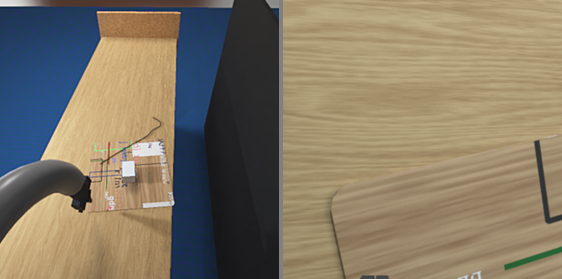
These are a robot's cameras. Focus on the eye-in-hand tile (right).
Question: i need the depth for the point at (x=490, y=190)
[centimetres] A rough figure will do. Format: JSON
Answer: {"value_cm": 18}

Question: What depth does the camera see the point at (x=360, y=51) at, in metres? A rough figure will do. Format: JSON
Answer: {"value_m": 0.16}

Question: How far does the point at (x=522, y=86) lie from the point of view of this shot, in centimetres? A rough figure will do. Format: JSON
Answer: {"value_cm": 19}

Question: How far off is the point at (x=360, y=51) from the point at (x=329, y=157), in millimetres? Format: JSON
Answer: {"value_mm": 56}

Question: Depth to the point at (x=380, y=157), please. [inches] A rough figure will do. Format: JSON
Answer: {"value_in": 7}

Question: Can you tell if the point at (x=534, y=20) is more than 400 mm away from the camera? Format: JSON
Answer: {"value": false}

